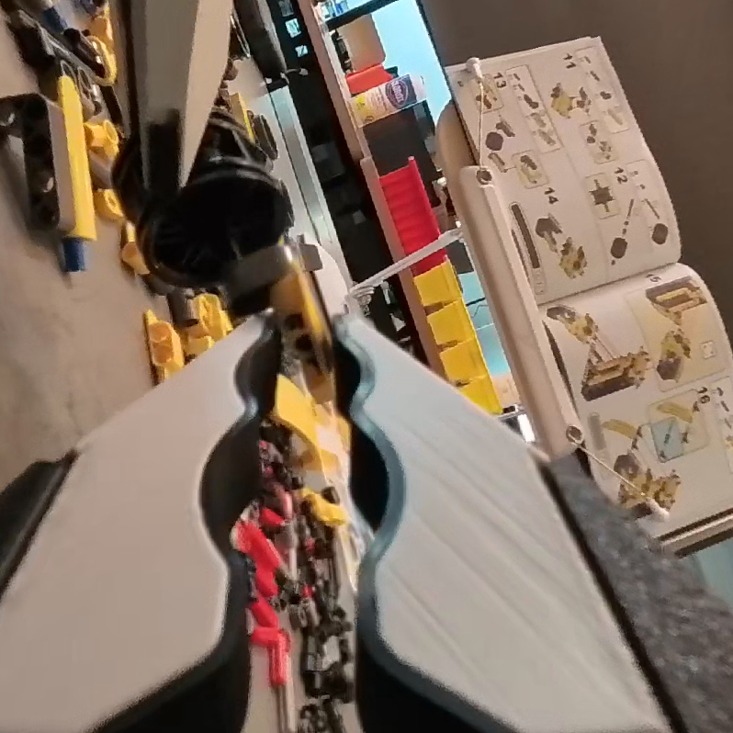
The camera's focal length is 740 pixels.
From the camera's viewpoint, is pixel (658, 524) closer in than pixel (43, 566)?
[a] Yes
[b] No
b
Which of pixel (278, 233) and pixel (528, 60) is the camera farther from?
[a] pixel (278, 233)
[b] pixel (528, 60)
b
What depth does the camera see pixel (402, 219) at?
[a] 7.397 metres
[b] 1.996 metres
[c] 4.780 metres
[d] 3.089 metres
b
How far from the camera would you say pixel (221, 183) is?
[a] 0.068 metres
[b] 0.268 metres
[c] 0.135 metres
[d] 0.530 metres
c
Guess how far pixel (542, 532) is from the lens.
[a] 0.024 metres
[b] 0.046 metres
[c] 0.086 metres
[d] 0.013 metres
c
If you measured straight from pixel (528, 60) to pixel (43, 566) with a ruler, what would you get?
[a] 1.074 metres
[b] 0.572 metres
b
